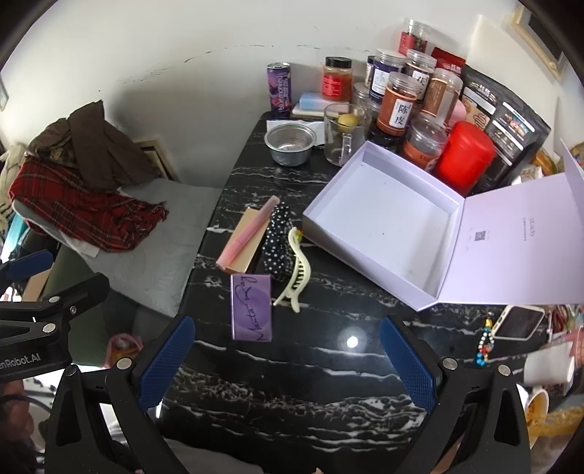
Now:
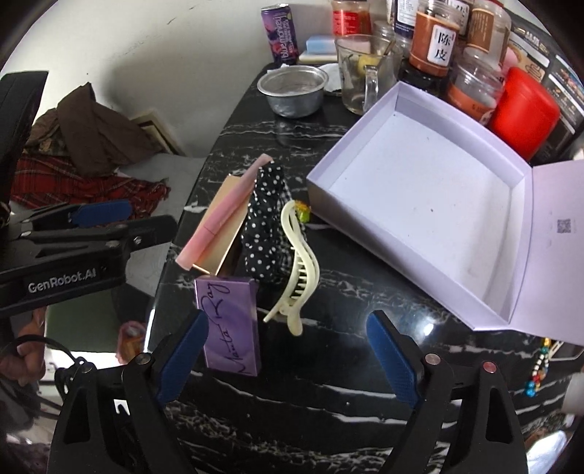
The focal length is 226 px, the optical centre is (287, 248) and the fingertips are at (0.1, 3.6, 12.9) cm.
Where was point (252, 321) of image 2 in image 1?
[270, 302]
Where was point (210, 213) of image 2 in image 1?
[241, 232]
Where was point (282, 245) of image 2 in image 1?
[287, 254]
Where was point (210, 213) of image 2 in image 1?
[240, 231]
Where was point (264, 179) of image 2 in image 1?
[279, 214]
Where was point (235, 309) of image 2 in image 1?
[260, 292]
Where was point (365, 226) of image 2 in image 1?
[340, 245]
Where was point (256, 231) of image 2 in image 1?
[273, 244]
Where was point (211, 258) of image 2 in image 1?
[240, 262]
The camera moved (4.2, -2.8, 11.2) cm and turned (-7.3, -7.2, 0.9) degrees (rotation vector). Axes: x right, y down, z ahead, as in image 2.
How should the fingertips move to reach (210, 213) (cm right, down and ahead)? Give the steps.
Same point in image 1: (241, 232)
Lens distortion: small
Corrected for the turn = (241, 232) rotated by (7.3, 7.2, -0.9) degrees = (269, 204)
Shift in x = 269 − 210 = 59 px
Pixels from centre = 269 − 287 = -18 px
Depth = (focal length × move right − pixels from centre × move ahead) / shift = (226 × 4.2 − (-18) × 11.2) / 59 = (949.2 − (-201.6)) / 59 = 1150.8 / 59 = 19.5 cm
Right of the camera ≈ -7.0 cm
Down from the camera ≈ -3.2 cm
Offset = (right, down, depth) − fingertips = (-7.0, -3.2, 19.5) − (0.1, 3.6, 12.9) = (-7.1, -6.8, 6.6) cm
Would the fingertips close on that exact spot? no
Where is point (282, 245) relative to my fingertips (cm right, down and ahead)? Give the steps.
Same point in image 1: (287, 254)
Lens distortion: small
Corrected for the turn = (287, 254) rotated by (7.3, 7.2, -0.9) degrees = (316, 225)
Shift in x = 316 − 282 = 34 px
Pixels from centre = 316 − 287 = 29 px
Depth = (focal length × move right − pixels from centre × move ahead) / shift = (226 × 4.2 − 29 × 11.2) / 34 = (949.2 − 324.8) / 34 = 624.4 / 34 = 18.4 cm
Right of the camera = (x − centre x) × depth / focal length = (282 − 287) × 18.4 / 226 = -0.4 cm
Down from the camera = (y − centre y) × depth / focal length = (245 − 248) × 18.4 / 226 = -0.2 cm
Offset = (right, down, depth) − fingertips = (-0.4, -0.2, 18.4) − (0.1, 3.6, 12.9) = (-0.5, -3.8, 5.5) cm
Would the fingertips close on that exact spot? no
